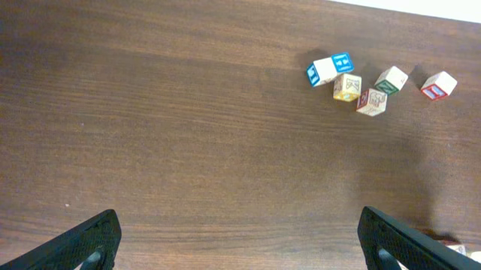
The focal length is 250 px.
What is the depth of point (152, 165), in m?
0.335
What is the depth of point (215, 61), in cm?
38.2
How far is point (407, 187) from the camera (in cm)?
38.0
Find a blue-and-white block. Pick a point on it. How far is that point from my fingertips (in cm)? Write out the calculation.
Where the fingertips would meet: pixel (238, 221), depth ≈ 9.5 cm
Blue-and-white block: pixel (321, 70), depth ≈ 37.0 cm
Forward = object depth - fingertip depth = 37.0 - 9.5 = 27.5 cm
Right of the fingertips ≈ 12.2 cm
Down from the fingertips ≈ -13.3 cm
Distance = √(forward² + right² + down²) = √(27.5² + 12.2² + (-13.3)²) = 32.9 cm
